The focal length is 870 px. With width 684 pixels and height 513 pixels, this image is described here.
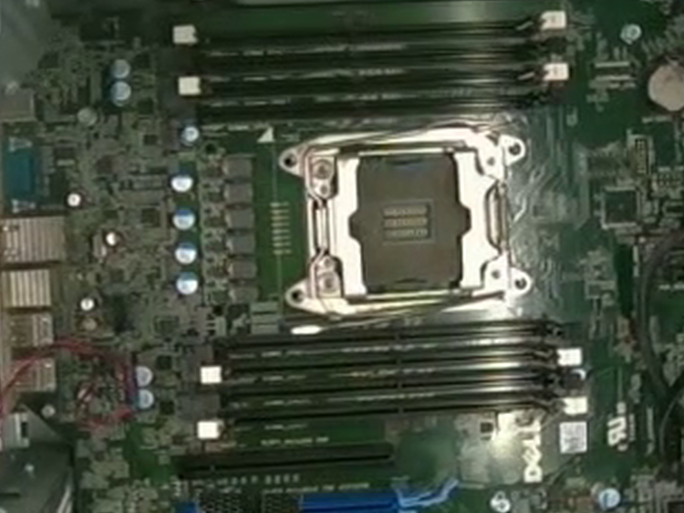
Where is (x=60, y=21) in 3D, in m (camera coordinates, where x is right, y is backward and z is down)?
(-0.114, -0.340, -0.096)

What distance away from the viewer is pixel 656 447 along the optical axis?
390mm

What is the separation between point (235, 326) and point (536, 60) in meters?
0.16

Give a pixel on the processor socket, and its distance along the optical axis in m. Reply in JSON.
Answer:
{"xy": [415, 220], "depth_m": 0.367}

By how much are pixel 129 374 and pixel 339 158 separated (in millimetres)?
123

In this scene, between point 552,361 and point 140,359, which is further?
point 552,361

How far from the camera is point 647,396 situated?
390mm

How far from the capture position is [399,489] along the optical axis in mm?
368

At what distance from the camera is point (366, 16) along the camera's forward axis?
361 mm

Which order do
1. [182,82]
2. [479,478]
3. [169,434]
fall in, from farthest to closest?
[479,478], [169,434], [182,82]

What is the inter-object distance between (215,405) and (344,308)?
0.218 feet

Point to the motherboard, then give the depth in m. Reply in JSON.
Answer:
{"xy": [614, 180], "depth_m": 0.384}

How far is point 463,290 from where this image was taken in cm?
37.1

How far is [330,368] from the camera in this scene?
0.36 m

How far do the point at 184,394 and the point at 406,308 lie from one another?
98 millimetres

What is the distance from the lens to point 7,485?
29.3 cm

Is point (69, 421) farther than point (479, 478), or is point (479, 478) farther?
point (479, 478)

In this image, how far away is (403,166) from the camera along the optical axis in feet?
1.20

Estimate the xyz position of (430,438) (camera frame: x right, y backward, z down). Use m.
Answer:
(0.036, -0.374, 0.076)
